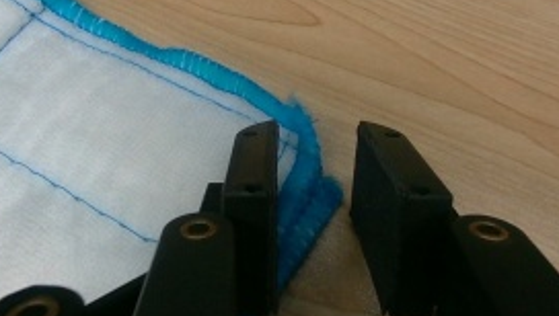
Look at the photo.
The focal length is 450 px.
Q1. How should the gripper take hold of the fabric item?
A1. Pinch it gently by its edge

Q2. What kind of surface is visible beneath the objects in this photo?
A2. A light wood-grain surface

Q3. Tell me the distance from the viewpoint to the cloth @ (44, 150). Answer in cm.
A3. It's 9.6 centimeters away.

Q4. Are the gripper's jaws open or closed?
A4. The gripper's jaws are open.

